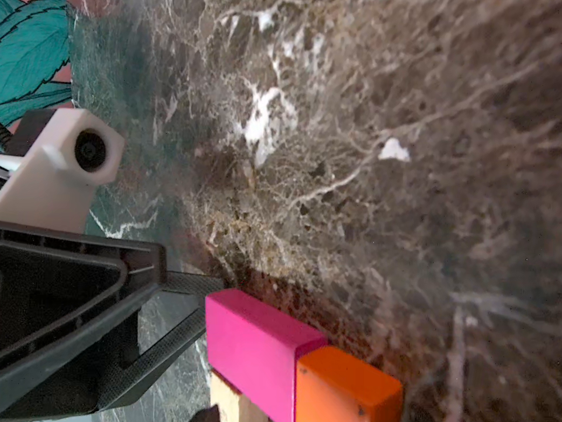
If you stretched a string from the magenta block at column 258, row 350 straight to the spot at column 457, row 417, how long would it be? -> about 6.5 cm
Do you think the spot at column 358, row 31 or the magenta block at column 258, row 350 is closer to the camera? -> the spot at column 358, row 31
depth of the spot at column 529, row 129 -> about 6.9 cm
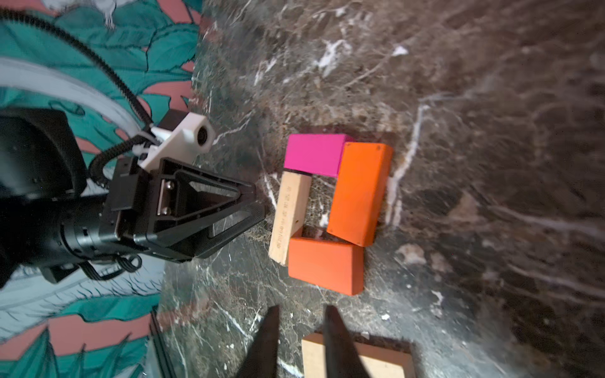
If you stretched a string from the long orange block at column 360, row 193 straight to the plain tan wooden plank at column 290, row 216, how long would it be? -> about 6.7 cm
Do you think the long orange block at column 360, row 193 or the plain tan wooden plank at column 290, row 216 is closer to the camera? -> the long orange block
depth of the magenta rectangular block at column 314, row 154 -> about 16.6 cm
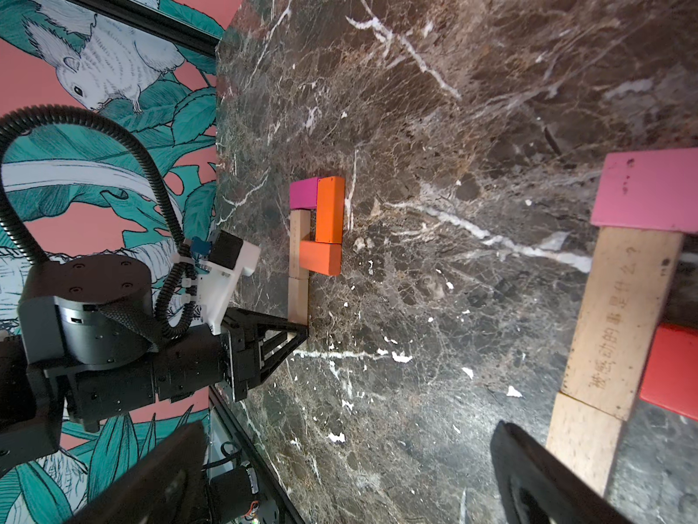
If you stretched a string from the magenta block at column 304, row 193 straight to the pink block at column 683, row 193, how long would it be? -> about 28.3 cm
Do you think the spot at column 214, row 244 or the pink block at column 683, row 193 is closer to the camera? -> the pink block at column 683, row 193
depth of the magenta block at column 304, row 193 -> about 33.0 cm
